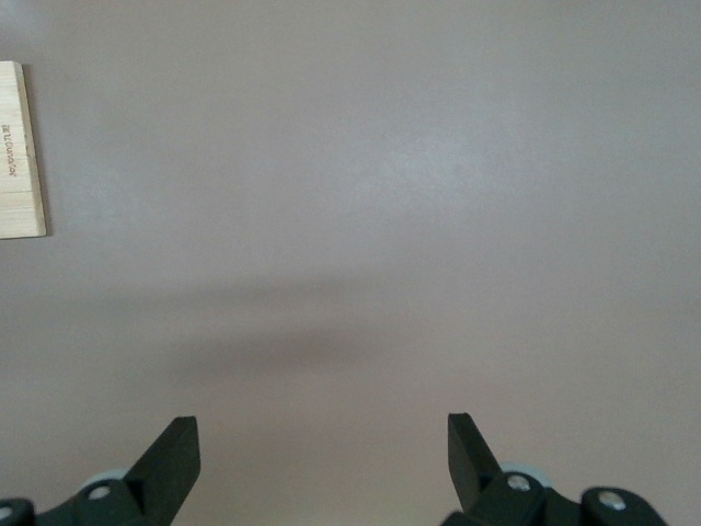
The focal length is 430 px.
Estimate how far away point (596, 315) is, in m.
0.601
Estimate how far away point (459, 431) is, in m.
0.136
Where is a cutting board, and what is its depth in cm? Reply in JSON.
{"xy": [20, 148], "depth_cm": 58.5}
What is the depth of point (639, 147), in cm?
57.3
